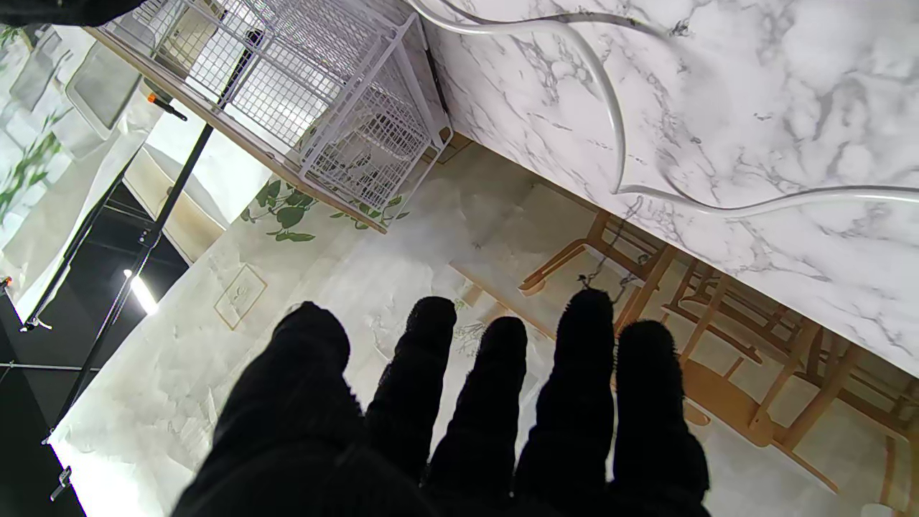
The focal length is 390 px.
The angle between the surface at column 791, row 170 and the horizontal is 0 degrees.
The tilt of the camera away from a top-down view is 89 degrees.
